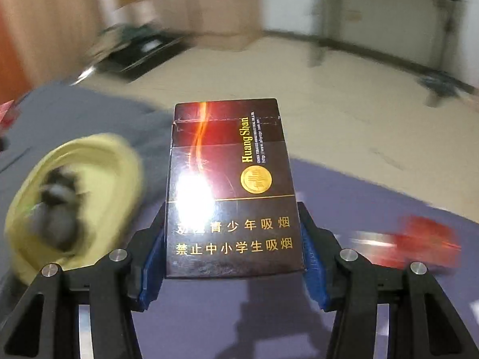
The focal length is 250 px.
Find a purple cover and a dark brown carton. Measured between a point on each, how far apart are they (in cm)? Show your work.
Purple cover: at (230, 331), depth ~ 17.9 cm
Dark brown carton: at (232, 191), depth ~ 9.7 cm
Difference in the image plane ~ 15.2 cm
Depth difference = 17.9 - 9.7 = 8.2 cm
Straight-line distance = sqrt(difference in the image plane**2 + depth difference**2) = sqrt(15.2**2 + 8.2**2) = 17.3 cm
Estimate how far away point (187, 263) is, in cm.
8.2
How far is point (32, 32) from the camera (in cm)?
129.5
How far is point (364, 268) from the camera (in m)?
0.065
